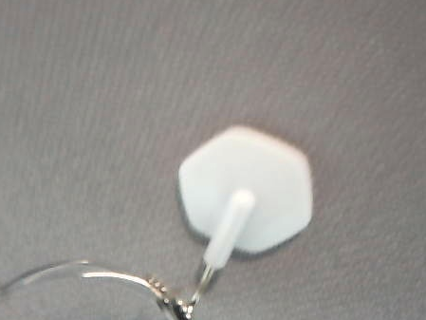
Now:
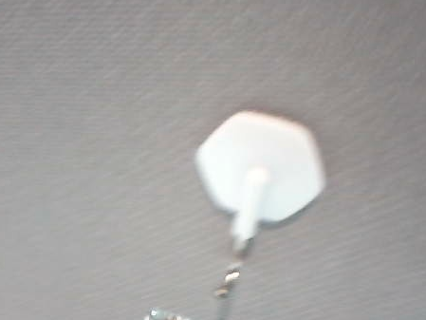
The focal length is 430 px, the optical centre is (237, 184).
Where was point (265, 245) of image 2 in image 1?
[233, 278]
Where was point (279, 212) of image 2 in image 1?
[257, 243]
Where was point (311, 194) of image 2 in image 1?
[297, 227]
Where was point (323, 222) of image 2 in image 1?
[302, 260]
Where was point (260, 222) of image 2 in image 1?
[233, 252]
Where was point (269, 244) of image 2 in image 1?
[240, 279]
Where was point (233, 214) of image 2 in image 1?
[206, 239]
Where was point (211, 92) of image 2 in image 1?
[207, 100]
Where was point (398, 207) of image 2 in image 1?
[385, 251]
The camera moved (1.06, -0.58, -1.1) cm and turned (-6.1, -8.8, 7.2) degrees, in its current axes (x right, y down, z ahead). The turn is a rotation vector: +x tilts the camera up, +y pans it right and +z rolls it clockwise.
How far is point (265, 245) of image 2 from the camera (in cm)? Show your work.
In image 1: (233, 278)
Lens distortion: small
Corrected for the turn = (233, 278) rotated by (6.1, 8.8, -7.2) degrees = (308, 227)
Shift in x = 308 - 265 = 43 px
Pixels from centre = 308 - 237 = 71 px
Depth = (focal length · move right - pixels from centre · move ahead) / shift = (430 · 1.06 - 71 · (-1.1)) / 43 = (455.8 - (-78.1)) / 43 = 533.9 / 43 = 12.4 cm
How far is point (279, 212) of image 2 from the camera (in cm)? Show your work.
In image 1: (257, 243)
Lens distortion: small
Corrected for the turn = (257, 243) rotated by (6.1, 8.8, -7.2) degrees = (328, 190)
Shift in x = 328 - 279 = 49 px
Pixels from centre = 328 - 237 = 91 px
Depth = (focal length · move right - pixels from centre · move ahead) / shift = (430 · 1.06 - 91 · (-1.1)) / 49 = (455.8 - (-100.1)) / 49 = 555.9 / 49 = 11.3 cm
